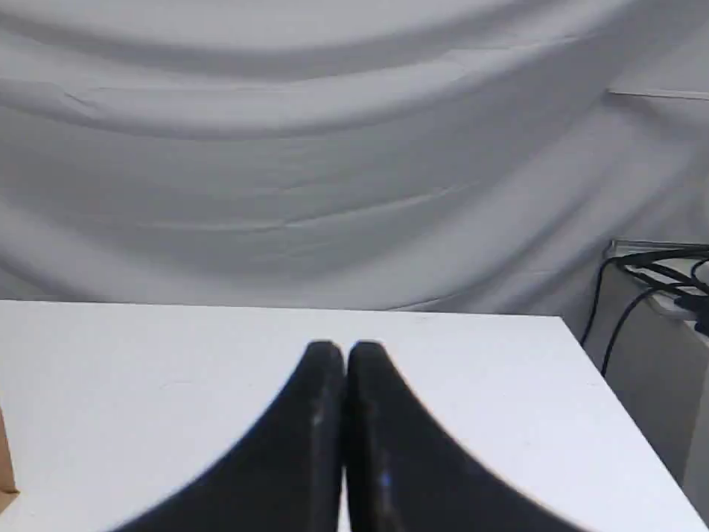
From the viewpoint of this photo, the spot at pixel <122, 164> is 44.8 inches away.
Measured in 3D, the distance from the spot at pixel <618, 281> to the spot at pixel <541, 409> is 29.2 inches.
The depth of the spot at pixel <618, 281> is 48.3 inches.
